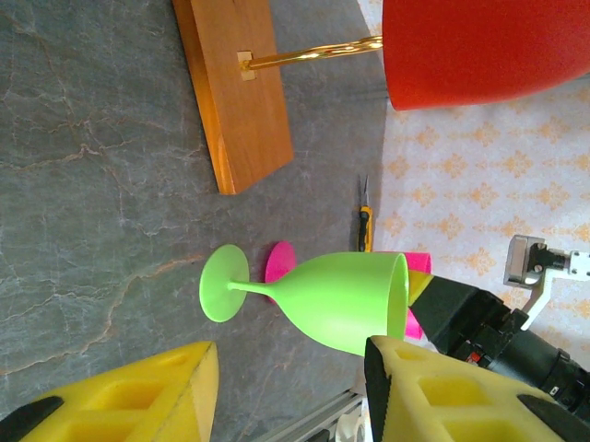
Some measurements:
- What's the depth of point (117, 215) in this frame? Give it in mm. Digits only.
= 247
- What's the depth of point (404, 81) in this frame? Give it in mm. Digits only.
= 167
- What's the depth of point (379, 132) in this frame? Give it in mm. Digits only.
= 832
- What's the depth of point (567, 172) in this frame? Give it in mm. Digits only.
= 720
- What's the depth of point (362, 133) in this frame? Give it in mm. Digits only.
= 725
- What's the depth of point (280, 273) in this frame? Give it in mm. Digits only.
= 445
